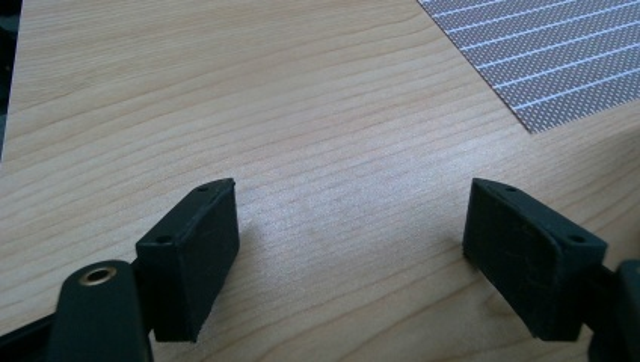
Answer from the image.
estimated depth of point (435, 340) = 91 mm
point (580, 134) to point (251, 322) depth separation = 32 mm
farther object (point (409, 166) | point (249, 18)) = point (249, 18)
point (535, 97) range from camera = 136 mm
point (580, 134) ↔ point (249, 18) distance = 153 mm
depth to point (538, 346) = 90 mm
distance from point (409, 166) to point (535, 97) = 66 mm
